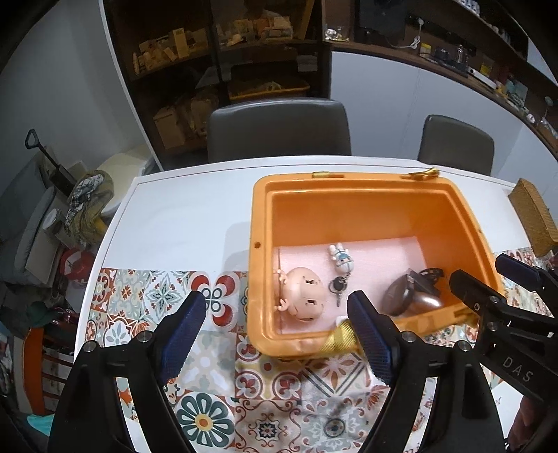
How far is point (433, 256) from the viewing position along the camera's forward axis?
283mm

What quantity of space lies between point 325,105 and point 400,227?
36.2 centimetres

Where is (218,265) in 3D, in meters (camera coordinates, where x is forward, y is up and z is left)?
(0.352, -0.047, 0.098)

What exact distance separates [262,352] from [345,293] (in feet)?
0.63

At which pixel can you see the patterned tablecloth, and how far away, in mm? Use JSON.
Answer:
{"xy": [157, 296], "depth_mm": 324}

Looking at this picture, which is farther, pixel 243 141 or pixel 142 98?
pixel 142 98

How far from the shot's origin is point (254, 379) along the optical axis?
0.25 metres

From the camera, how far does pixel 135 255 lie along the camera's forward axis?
375 millimetres

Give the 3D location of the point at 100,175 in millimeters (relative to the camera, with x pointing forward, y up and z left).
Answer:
(880, 353, 1007)

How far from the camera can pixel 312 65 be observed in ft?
3.21

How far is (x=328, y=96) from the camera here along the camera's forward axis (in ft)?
2.22

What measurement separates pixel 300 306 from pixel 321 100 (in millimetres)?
490

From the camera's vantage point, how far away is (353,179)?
0.24 meters

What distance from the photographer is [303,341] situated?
0.480 ft

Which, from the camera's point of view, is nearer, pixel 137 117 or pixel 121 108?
pixel 137 117

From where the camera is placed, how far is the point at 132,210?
45.0 cm

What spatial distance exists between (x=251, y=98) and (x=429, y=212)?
0.83 meters

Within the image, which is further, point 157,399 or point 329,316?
point 329,316
